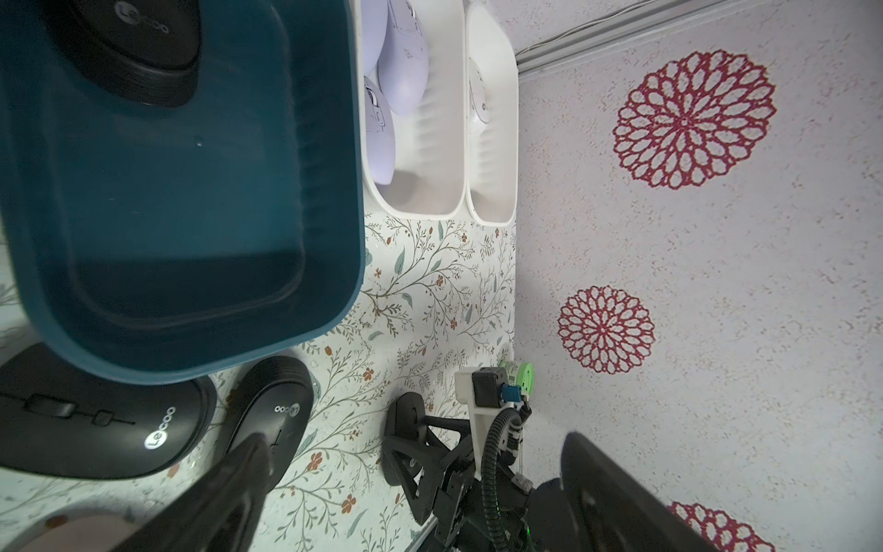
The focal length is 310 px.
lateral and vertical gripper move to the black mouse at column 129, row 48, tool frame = left: 14.4 centimetres / up: 11.3 centimetres
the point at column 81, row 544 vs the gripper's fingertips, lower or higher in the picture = lower
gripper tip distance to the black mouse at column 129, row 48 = 21.9 centimetres
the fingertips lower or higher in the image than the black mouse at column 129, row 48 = lower
